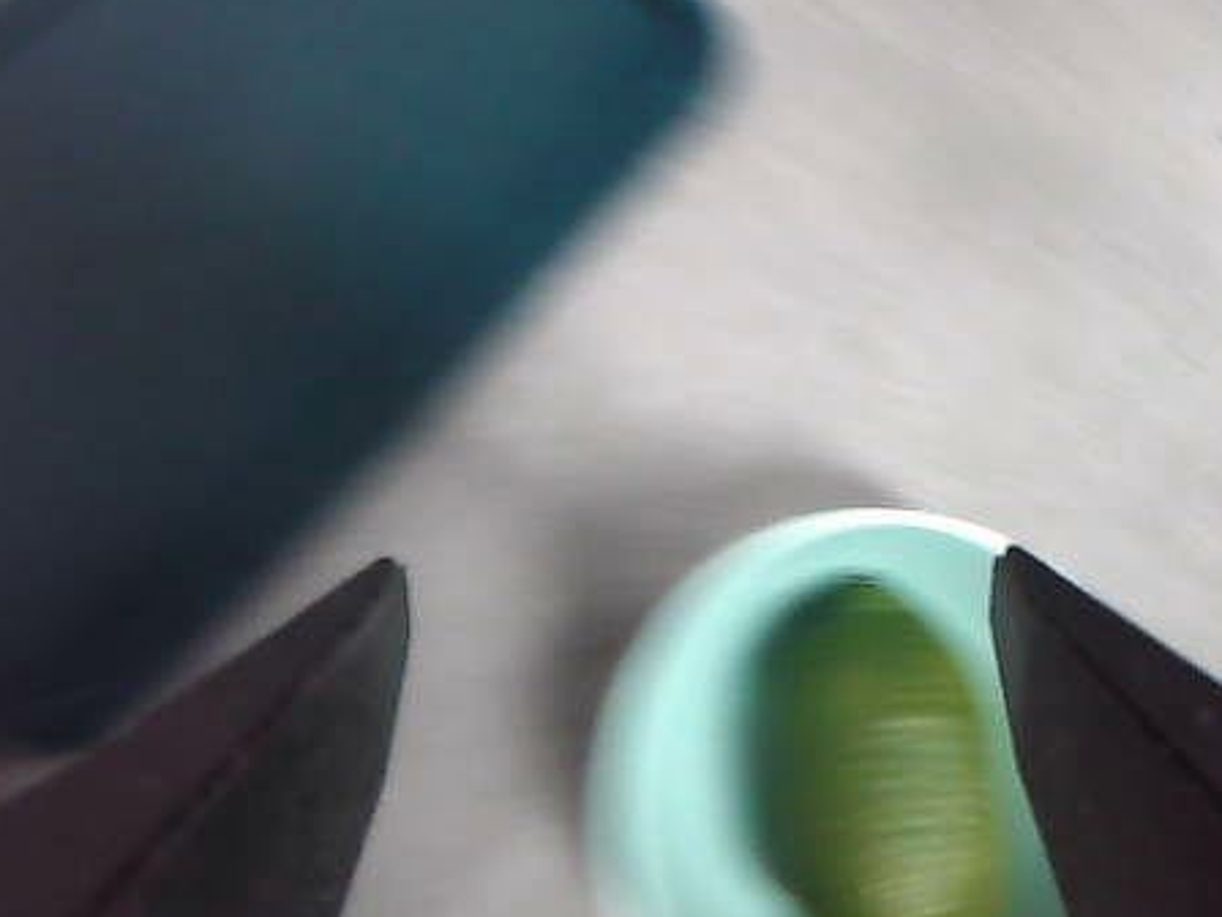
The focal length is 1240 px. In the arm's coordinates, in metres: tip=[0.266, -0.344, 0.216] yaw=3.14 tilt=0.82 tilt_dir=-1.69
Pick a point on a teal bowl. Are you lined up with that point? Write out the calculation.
Teal bowl: pixel (675, 861)
Spot straight below the gripper: (614, 767)
Gap right in the picture ≈ 0.015 m
Gap up in the picture ≈ -0.020 m
Picture right, in the arm's axes = (cos(yaw), sin(yaw)) = (cos(3.14), sin(3.14)) = (-1.000, 0.002)
Picture up, in the arm's axes = (-sin(yaw), cos(yaw)) = (-0.002, -1.000)
Move = gap right × picture right + gap up × picture up = 0.015 × (-1.000, 0.002) + (-0.020) × (-0.002, -1.000) = (-0.015, 0.020) m
New position = tip + move = (0.266, -0.344) + (-0.015, 0.020) = (0.251, -0.324) m
Length of the move = √((-0.015)² + 0.020²) = 0.025 m
Lined up (within 0.02 m)? 0.025 ≥ 0.02, so no
